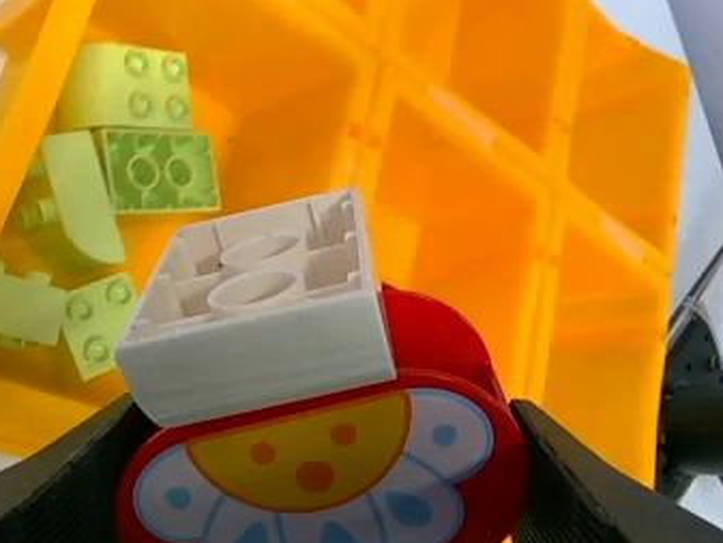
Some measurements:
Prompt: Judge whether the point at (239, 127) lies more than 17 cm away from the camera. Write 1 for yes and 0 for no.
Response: 1

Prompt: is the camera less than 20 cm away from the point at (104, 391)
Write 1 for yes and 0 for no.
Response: 0

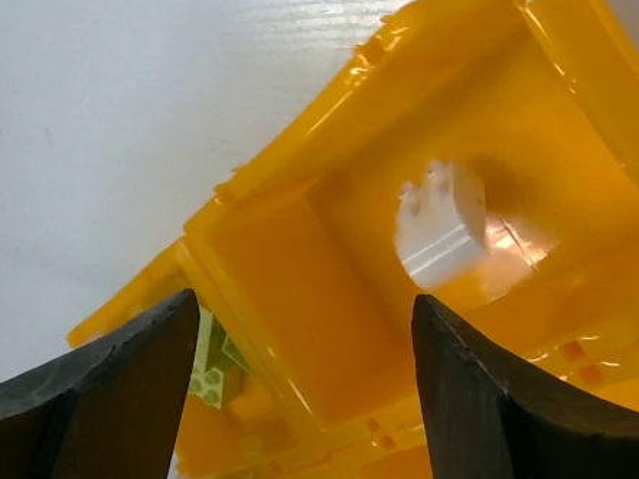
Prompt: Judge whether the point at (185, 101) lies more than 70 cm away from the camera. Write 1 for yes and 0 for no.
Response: 0

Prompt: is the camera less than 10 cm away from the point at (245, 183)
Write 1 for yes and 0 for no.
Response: 0

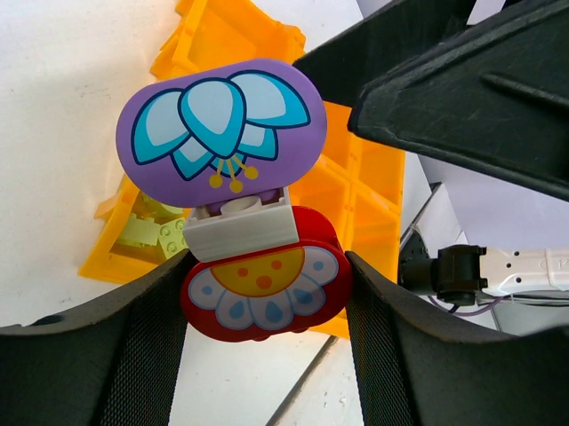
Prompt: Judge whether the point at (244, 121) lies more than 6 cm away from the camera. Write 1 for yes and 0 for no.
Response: 1

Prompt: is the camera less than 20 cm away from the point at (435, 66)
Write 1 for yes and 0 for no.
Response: 1

